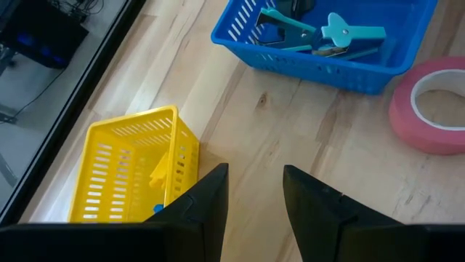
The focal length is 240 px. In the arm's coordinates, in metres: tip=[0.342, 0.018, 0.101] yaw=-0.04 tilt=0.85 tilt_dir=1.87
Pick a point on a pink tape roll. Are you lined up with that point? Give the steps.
Pink tape roll: pixel (438, 75)
Where the gripper would land if lowered straight down: (290, 204)
Error right in the picture ≈ 0.113 m
Error up in the picture ≈ 0.075 m
Picture right, in the arm's axes = (cos(yaw), sin(yaw)) = (cos(-0.04), sin(-0.04)) = (0.999, -0.040)
Picture up, in the arm's axes = (-sin(yaw), cos(yaw)) = (0.040, 0.999)
Move = error right * picture right + error up * picture up = 0.113 * (0.999, -0.040) + 0.075 * (0.040, 0.999) = (0.116, 0.070) m
Goal = tip + move = (0.342, 0.018) + (0.116, 0.070) = (0.458, 0.088) m
Length of the move = sqrt(0.116^2 + 0.070^2) = 0.135 m
Lined up (within 0.02 m)? 0.135 >= 0.02, so no
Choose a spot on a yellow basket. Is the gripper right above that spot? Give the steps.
Yellow basket: pixel (139, 170)
Where the gripper would land if lowered straight down: (290, 204)
Error right in the picture ≈ -0.169 m
Error up in the picture ≈ 0.047 m
Picture right, in the arm's axes = (cos(yaw), sin(yaw)) = (cos(-0.04), sin(-0.04)) = (0.999, -0.040)
Picture up, in the arm's axes = (-sin(yaw), cos(yaw)) = (0.040, 0.999)
Move = error right * picture right + error up * picture up = -0.169 * (0.999, -0.040) + 0.047 * (0.040, 0.999) = (-0.167, 0.054) m
Goal = tip + move = (0.342, 0.018) + (-0.167, 0.054) = (0.175, 0.072) m
Length of the move = sqrt((-0.167)^2 + 0.054^2) = 0.176 m
Lined up (within 0.02 m)? 0.176 >= 0.02, so no
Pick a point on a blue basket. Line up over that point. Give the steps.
Blue basket: pixel (362, 75)
Where the gripper would land if lowered straight down: (290, 204)
Error right in the picture ≈ 0.064 m
Error up in the picture ≈ 0.074 m
Picture right, in the arm's axes = (cos(yaw), sin(yaw)) = (cos(-0.04), sin(-0.04)) = (0.999, -0.040)
Picture up, in the arm's axes = (-sin(yaw), cos(yaw)) = (0.040, 0.999)
Move = error right * picture right + error up * picture up = 0.064 * (0.999, -0.040) + 0.074 * (0.040, 0.999) = (0.067, 0.071) m
Goal = tip + move = (0.342, 0.018) + (0.067, 0.071) = (0.409, 0.089) m
Length of the move = sqrt(0.067^2 + 0.071^2) = 0.098 m
Lined up already (within 0.02 m)? 0.098 >= 0.02, so no
